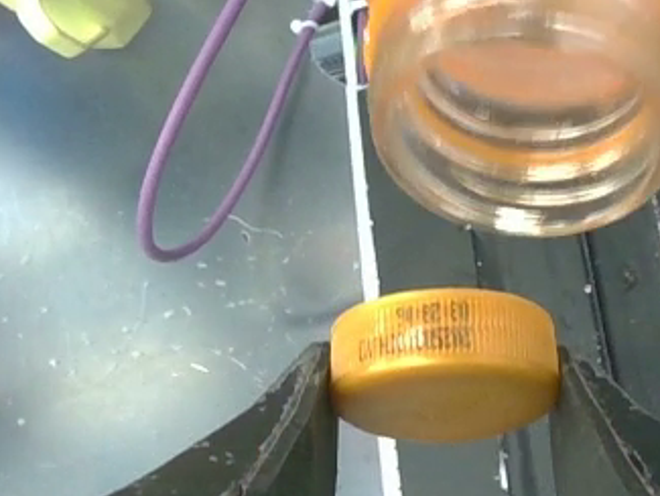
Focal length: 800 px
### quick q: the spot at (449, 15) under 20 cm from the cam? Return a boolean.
True

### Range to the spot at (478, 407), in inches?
5.1 in

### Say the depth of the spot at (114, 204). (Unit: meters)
0.572 m

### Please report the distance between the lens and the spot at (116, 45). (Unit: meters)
0.601 m

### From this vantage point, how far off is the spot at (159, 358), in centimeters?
51.9 cm

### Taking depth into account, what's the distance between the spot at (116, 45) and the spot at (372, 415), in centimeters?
52.2 cm

